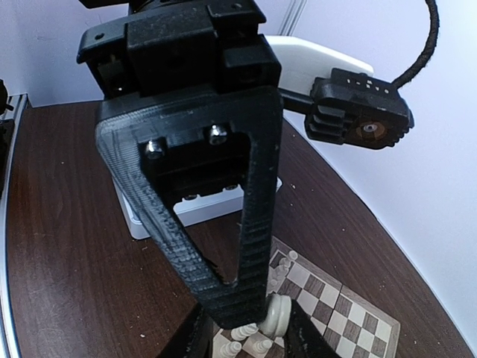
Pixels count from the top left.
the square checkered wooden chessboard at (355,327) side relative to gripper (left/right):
right
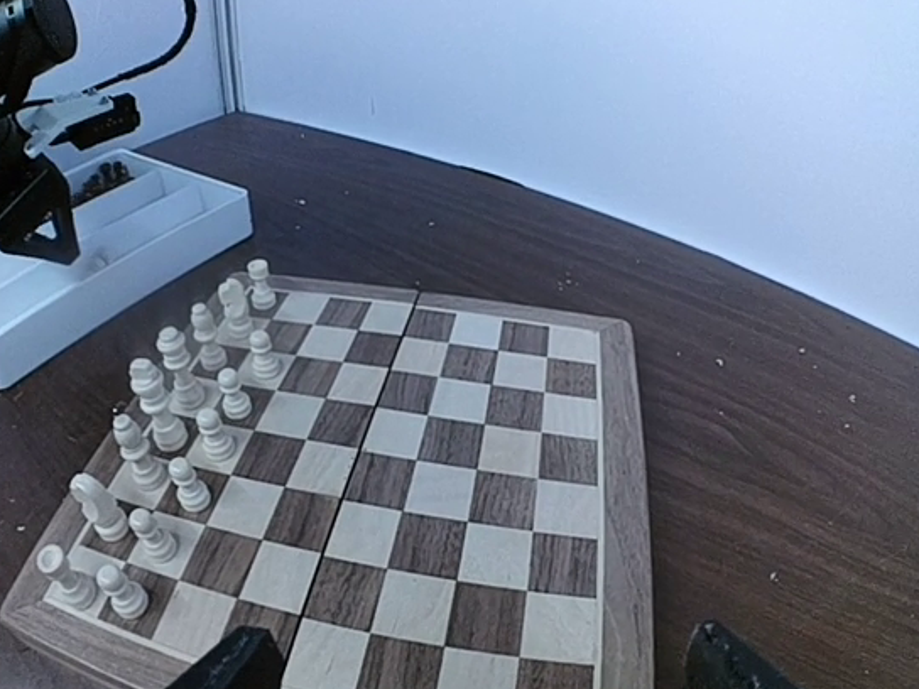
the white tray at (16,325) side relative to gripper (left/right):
left
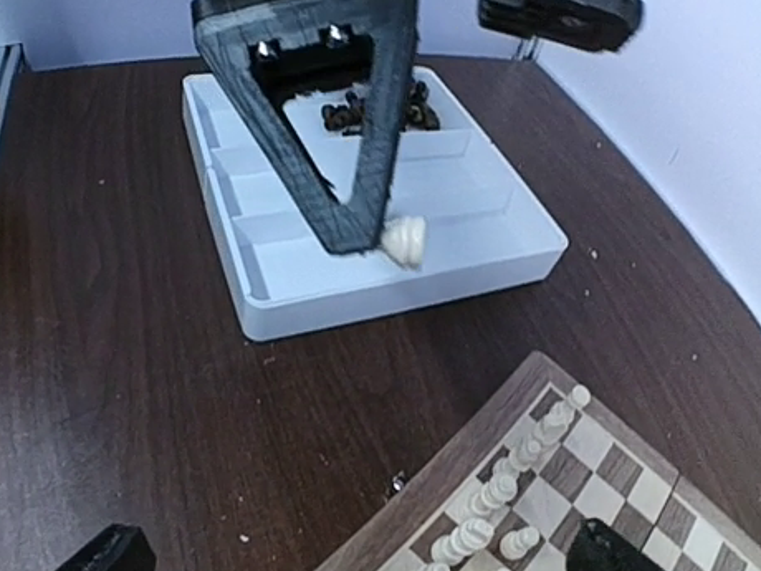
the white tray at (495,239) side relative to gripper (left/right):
right
